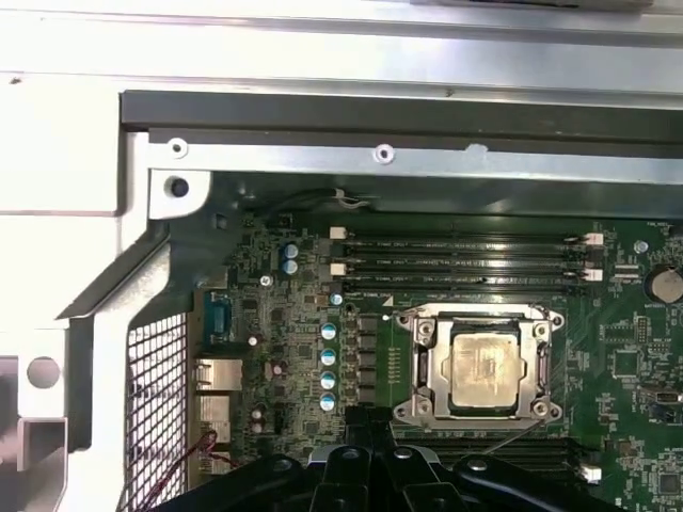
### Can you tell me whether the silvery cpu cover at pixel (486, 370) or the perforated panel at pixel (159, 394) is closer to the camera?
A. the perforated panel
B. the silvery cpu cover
A. the perforated panel

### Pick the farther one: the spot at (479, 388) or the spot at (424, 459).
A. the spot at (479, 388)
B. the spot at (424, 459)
A. the spot at (479, 388)

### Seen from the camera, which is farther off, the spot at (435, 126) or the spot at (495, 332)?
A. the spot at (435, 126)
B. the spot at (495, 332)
B. the spot at (495, 332)

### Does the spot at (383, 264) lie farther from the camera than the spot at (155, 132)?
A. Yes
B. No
A. Yes

